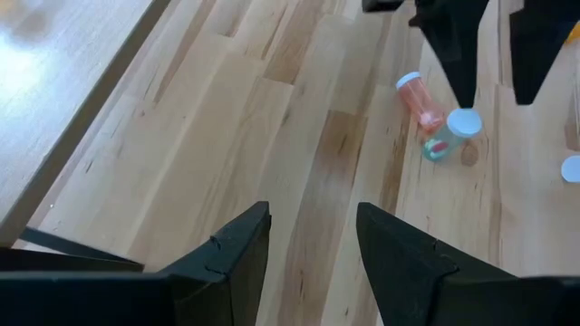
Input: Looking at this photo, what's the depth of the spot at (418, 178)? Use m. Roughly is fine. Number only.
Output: 0.29
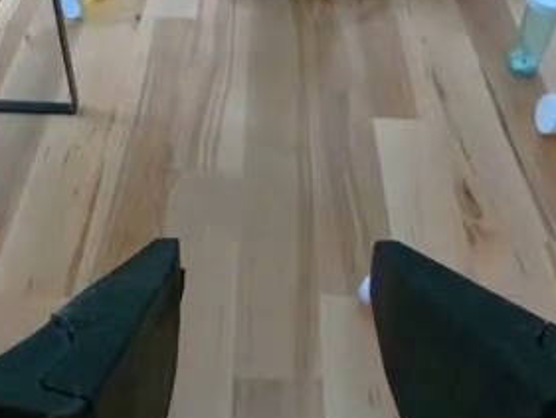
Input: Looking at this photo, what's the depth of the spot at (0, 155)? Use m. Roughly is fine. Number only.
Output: 0.40
